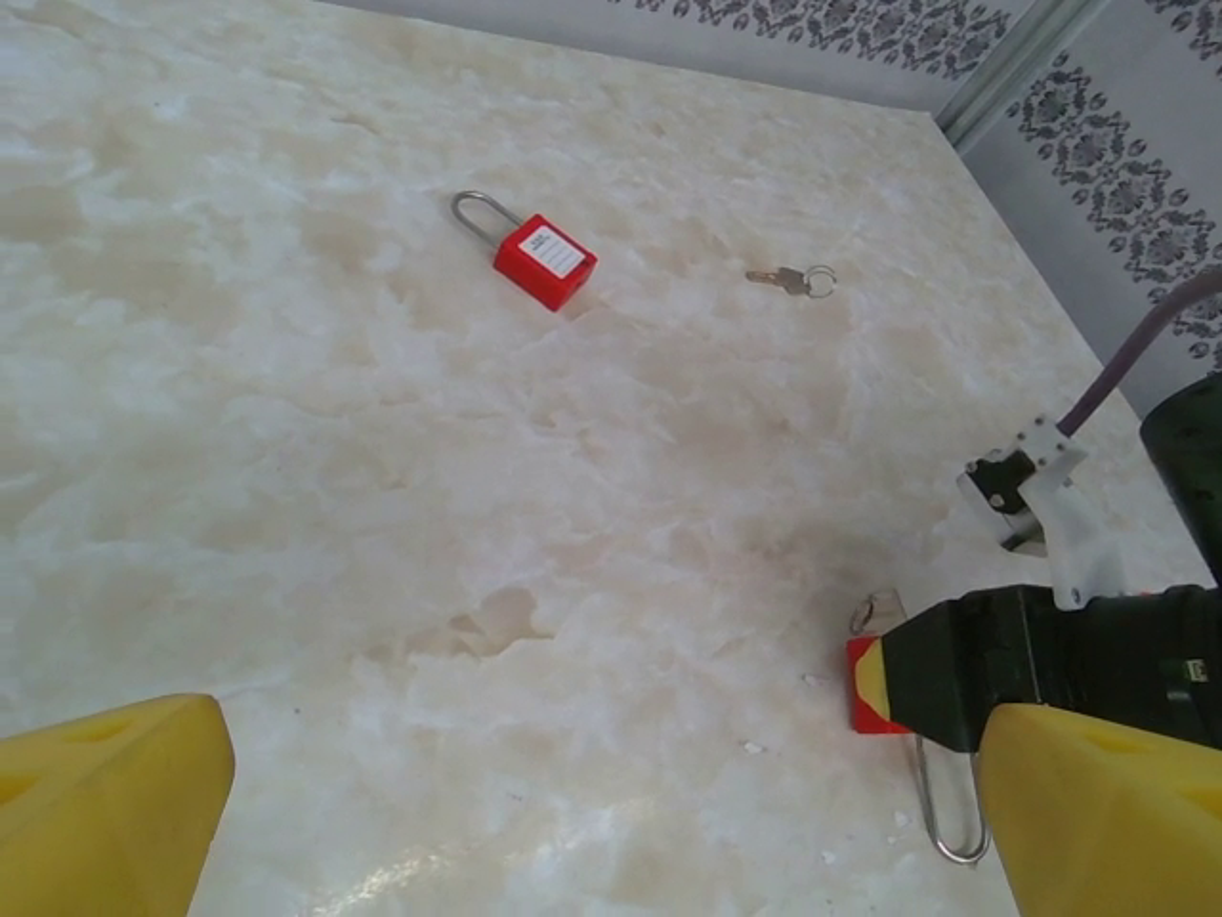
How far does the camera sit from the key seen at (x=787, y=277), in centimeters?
Roughly 52.9 centimeters from the viewpoint.
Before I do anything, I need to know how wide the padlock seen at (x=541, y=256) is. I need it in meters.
0.041 meters or so.
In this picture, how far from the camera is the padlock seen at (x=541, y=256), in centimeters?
Looks like 41.6 centimeters.
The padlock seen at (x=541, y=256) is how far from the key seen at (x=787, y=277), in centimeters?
About 20.1 centimeters apart.
